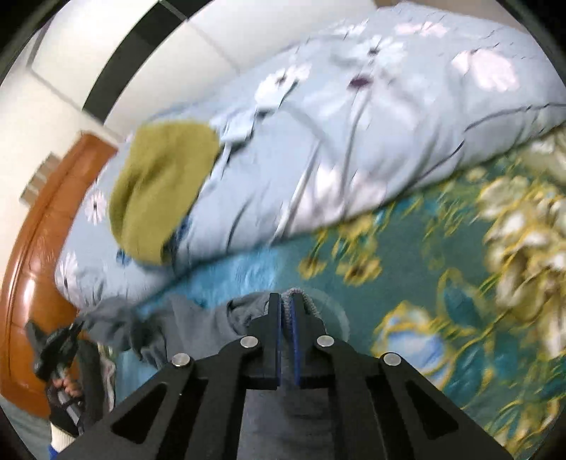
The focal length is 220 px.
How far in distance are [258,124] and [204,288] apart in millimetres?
305

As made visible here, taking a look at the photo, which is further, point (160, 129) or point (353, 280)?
point (160, 129)

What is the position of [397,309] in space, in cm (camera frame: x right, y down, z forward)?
(9.9, 5.7, 16.4)

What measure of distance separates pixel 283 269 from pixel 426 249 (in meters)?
0.158

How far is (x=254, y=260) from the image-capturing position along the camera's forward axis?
0.936 ft

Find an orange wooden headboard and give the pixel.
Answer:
(39, 255)

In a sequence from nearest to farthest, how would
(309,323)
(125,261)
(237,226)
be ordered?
(309,323) < (237,226) < (125,261)

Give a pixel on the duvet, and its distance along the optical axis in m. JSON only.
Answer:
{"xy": [354, 134], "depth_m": 0.204}

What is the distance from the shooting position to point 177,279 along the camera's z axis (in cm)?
38.6

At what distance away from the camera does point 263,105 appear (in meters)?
0.399

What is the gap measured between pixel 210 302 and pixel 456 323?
1.012 feet

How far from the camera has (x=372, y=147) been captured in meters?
0.192

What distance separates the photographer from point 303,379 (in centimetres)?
6.6

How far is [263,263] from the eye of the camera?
0.275 m

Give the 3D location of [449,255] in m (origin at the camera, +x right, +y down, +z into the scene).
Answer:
(0.148, 0.010, 0.151)

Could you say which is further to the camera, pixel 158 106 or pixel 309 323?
pixel 158 106

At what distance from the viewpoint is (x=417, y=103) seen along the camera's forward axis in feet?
0.534

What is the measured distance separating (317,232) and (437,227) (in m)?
0.132

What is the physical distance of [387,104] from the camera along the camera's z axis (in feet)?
0.627
